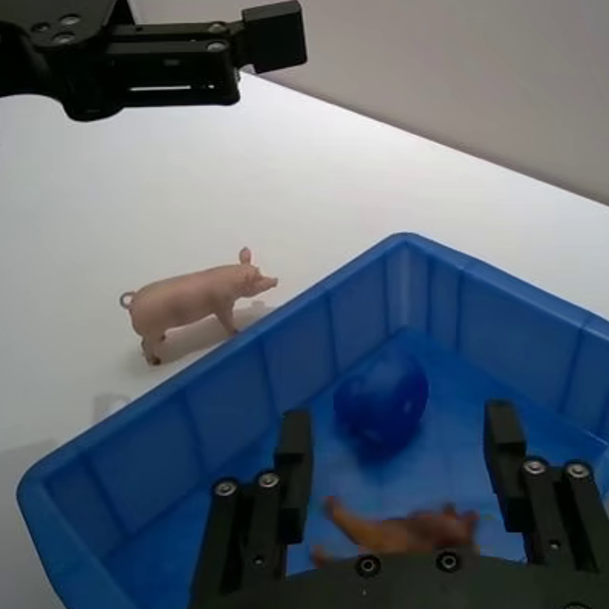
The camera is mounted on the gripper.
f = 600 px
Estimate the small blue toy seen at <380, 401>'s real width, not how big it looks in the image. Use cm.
4.9 cm
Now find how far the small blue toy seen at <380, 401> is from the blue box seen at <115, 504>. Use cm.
13.2 cm
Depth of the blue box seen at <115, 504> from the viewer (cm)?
27.1 cm
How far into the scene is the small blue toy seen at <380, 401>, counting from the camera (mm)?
309 mm
